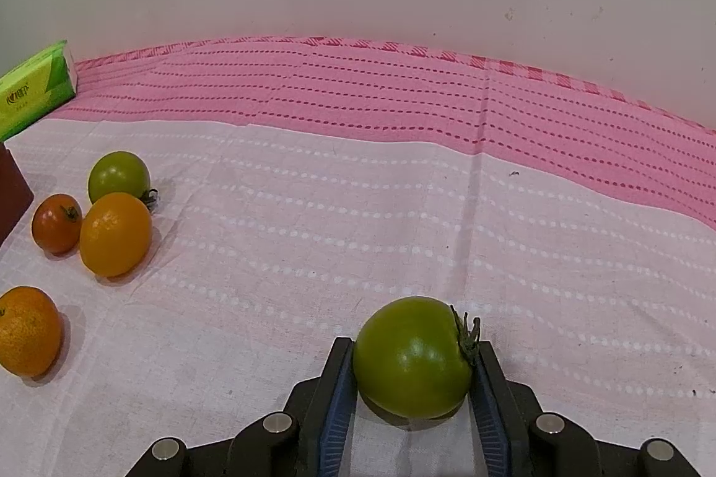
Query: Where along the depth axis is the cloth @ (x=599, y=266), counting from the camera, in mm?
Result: Its depth is about 162 mm.
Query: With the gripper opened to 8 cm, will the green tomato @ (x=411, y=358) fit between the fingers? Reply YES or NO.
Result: YES.
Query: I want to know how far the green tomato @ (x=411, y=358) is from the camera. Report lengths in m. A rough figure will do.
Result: I'd estimate 0.09 m.
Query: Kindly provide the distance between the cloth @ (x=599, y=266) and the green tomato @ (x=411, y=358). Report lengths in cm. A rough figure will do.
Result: About 11 cm.
